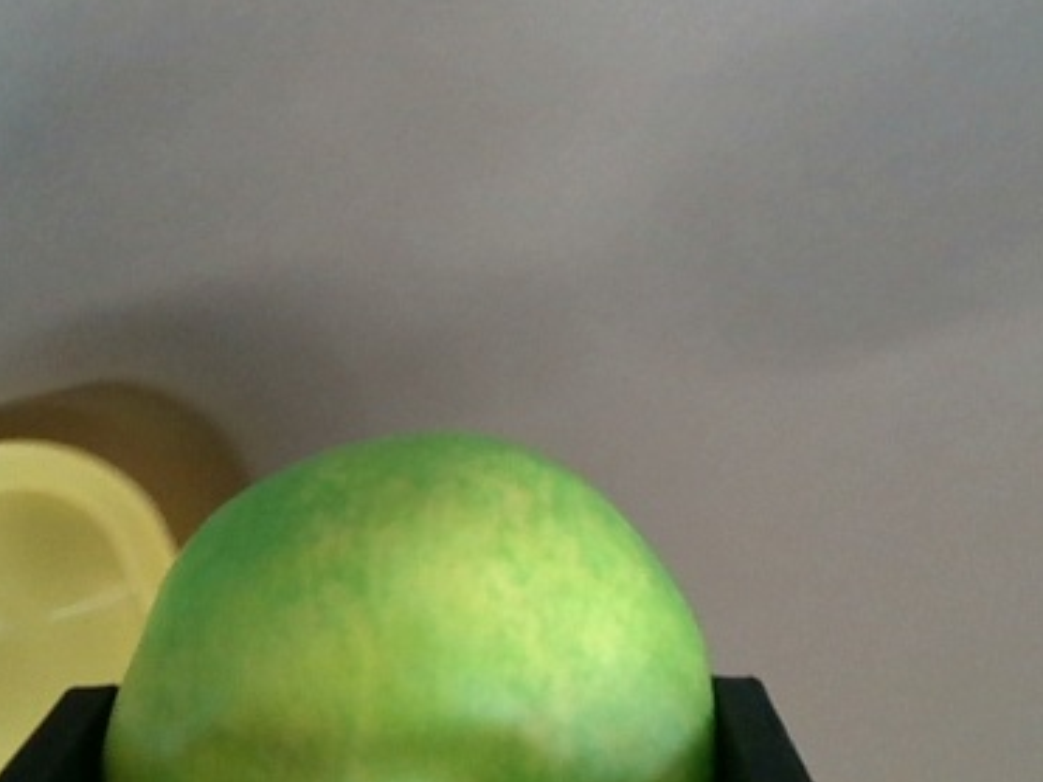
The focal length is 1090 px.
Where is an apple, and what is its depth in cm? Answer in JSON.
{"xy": [409, 738], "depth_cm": 11.7}
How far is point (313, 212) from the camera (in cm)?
29.4
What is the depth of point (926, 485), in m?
0.336
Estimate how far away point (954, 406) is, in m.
0.324
